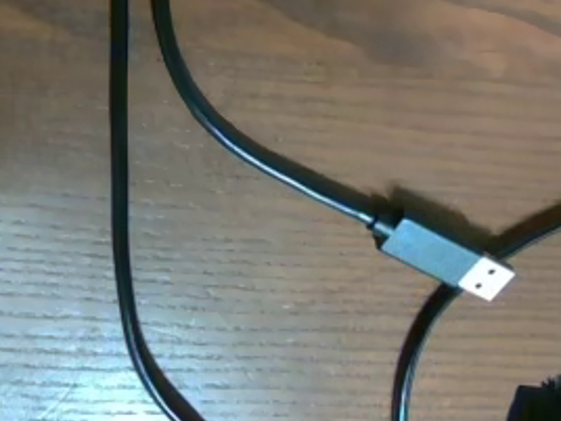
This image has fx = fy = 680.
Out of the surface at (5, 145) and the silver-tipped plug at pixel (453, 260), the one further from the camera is the silver-tipped plug at pixel (453, 260).
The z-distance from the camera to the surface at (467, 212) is 8 inches.
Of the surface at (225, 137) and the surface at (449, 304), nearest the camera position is the surface at (225, 137).
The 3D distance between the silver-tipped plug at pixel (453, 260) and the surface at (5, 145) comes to 5 inches.
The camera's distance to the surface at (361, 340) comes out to 8 inches.
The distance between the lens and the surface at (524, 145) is 8 inches.
